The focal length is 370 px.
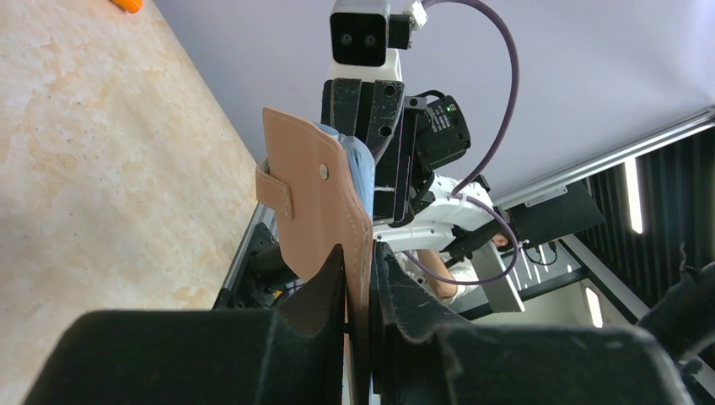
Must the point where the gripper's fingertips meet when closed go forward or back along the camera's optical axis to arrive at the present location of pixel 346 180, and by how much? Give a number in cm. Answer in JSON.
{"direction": "back", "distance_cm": 2.1}

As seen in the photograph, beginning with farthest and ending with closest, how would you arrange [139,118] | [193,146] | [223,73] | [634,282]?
1. [634,282]
2. [223,73]
3. [193,146]
4. [139,118]

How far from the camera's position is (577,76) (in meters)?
0.727

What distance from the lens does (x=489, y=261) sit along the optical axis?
1054 mm

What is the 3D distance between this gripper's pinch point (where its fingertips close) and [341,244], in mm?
16

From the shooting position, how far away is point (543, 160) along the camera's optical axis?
822 millimetres

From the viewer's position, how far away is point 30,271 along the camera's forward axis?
253 millimetres

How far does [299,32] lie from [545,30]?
1.510ft

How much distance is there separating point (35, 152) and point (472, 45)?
0.668 meters

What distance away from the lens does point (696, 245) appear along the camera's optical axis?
284.7 centimetres

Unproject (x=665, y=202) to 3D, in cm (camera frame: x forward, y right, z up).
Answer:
(300.2, 251.9, 0.3)

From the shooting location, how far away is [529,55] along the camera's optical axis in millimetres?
702

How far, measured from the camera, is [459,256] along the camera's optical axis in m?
0.612

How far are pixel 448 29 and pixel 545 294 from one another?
5003 mm

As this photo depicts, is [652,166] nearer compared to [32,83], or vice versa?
[32,83]

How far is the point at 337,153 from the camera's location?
0.131m

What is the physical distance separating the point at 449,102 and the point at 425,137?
0.041 metres

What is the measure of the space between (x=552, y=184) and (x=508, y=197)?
0.102m

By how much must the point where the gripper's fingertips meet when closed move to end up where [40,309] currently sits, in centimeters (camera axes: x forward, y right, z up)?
(9.9, -22.3, -5.4)

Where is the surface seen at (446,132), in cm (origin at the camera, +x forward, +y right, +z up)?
(33.9, 7.7, 6.6)

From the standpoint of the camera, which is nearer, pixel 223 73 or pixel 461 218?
pixel 461 218

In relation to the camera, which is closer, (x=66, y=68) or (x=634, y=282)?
(x=66, y=68)

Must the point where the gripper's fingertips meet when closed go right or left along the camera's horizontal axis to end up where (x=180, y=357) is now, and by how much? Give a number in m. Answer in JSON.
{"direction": "left", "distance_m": 0.016}

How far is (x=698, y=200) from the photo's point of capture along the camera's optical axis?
266.8cm

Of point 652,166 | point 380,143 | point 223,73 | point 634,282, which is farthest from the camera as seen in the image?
point 634,282

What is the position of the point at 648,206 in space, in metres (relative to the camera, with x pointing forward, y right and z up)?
(3.229, 2.557, -0.034)

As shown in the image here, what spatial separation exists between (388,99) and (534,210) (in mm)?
828
